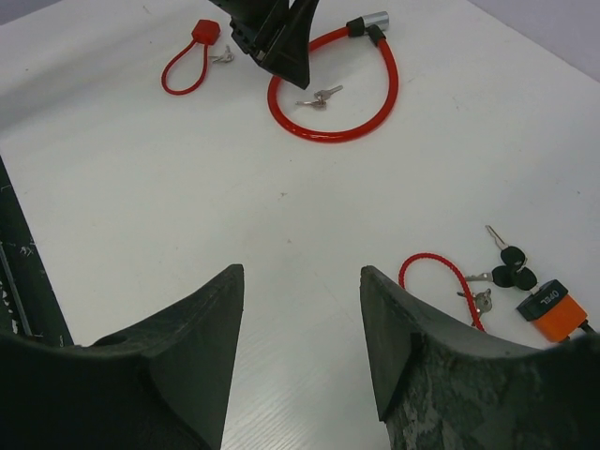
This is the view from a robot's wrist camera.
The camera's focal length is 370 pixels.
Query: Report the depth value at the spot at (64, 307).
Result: 14.9 inches
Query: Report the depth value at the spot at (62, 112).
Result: 20.0 inches
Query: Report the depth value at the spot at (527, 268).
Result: 14.0 inches
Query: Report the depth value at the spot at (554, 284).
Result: 13.4 inches
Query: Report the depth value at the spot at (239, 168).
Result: 17.6 inches
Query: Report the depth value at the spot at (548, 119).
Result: 18.0 inches
